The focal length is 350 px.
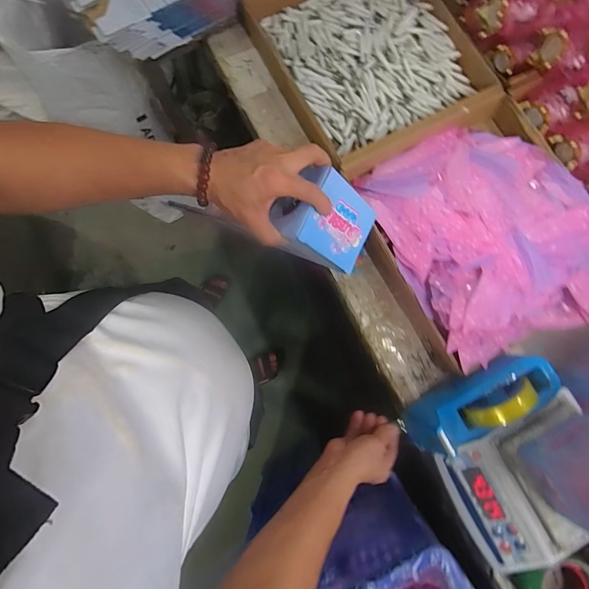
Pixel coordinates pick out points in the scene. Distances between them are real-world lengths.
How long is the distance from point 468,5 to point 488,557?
3.083 ft

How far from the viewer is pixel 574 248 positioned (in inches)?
21.08

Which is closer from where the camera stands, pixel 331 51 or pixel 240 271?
pixel 331 51

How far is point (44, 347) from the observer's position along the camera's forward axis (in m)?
0.229

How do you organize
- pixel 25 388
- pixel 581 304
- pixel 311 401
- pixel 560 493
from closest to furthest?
pixel 25 388, pixel 560 493, pixel 581 304, pixel 311 401

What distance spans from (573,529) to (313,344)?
0.906m

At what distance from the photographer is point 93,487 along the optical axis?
0.205m

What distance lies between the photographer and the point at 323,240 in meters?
0.387

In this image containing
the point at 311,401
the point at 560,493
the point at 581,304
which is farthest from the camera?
the point at 311,401

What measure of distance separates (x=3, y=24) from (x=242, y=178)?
100.6 centimetres

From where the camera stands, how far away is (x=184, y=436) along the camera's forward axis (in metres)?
0.289

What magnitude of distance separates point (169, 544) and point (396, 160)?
0.596 m

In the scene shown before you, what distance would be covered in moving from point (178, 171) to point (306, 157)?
0.125 metres

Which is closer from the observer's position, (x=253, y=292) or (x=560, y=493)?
(x=560, y=493)

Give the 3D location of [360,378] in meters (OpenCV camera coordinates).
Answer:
(0.239, 0.292, 1.277)

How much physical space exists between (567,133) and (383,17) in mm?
407

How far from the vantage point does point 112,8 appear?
1.943 ft

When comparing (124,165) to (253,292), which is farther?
(253,292)

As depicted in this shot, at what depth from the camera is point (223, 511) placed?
1165mm

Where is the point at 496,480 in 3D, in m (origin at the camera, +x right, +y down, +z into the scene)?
(0.284, 0.258, 0.509)

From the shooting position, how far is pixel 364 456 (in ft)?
1.546

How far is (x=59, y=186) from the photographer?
0.315 m

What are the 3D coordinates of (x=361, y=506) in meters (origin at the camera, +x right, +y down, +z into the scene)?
(0.113, 0.349, 0.615)
